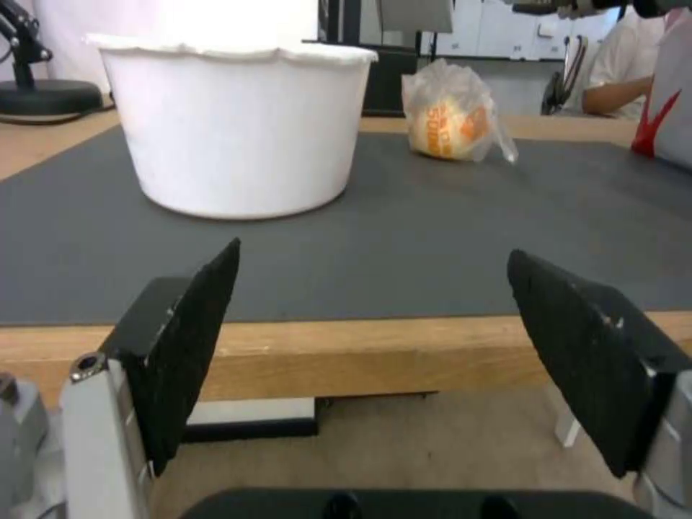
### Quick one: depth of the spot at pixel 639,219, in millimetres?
I'd estimate 336 mm.

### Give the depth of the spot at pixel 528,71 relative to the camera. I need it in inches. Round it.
Estimated at 118 in.

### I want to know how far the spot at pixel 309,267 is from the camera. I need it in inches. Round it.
I'd estimate 9 in.

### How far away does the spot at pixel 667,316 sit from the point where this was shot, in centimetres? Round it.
21 cm or so.

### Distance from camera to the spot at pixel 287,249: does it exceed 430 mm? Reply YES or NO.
NO

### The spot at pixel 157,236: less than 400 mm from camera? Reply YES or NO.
YES

